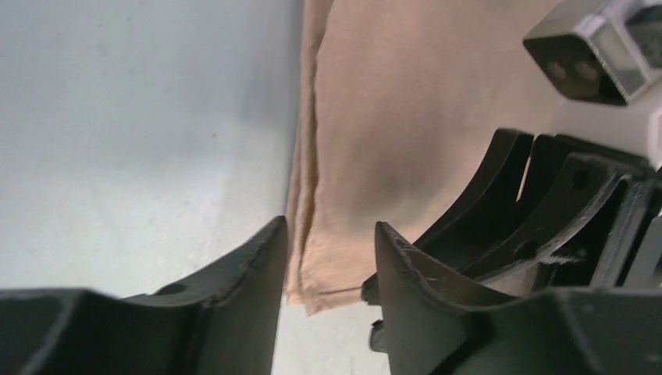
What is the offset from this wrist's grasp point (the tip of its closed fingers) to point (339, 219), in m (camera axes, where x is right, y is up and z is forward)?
(0.006, -0.001, 0.064)

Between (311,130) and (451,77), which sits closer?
(311,130)

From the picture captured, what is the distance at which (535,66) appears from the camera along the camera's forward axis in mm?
255

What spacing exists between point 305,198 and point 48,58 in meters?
0.131

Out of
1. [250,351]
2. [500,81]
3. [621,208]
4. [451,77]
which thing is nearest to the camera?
[250,351]

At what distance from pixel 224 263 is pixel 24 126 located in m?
0.113

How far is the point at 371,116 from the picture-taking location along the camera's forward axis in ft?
0.667

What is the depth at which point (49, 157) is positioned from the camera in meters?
0.142

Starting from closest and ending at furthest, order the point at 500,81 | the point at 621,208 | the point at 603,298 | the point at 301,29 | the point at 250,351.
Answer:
the point at 603,298
the point at 250,351
the point at 621,208
the point at 301,29
the point at 500,81

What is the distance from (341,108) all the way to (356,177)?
0.044m

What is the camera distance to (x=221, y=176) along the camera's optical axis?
0.176 meters

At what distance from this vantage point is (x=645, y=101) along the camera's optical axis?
0.128m

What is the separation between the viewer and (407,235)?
0.243m

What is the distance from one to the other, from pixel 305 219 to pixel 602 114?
154 mm

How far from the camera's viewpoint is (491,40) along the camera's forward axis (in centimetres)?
22.8

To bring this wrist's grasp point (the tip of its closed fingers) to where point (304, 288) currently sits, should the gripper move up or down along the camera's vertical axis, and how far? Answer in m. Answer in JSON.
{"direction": "down", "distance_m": 0.047}

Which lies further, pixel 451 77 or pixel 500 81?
pixel 500 81

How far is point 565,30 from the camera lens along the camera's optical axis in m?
0.129

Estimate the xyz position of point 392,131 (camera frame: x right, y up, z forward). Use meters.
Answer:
(0.038, 0.036, 0.213)

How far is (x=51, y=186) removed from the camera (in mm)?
145

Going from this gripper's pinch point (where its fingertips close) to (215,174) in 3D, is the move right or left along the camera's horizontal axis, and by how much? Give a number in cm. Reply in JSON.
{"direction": "left", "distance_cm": 5.9}

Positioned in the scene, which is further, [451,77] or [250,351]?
[451,77]

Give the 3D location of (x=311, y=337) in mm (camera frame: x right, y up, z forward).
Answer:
(-15, -104, 234)

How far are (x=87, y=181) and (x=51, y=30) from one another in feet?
0.203

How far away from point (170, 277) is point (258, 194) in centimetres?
6.4

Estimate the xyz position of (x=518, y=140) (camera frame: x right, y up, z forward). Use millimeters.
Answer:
(93, 24, 166)

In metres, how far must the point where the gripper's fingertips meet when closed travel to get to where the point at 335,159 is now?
0.062
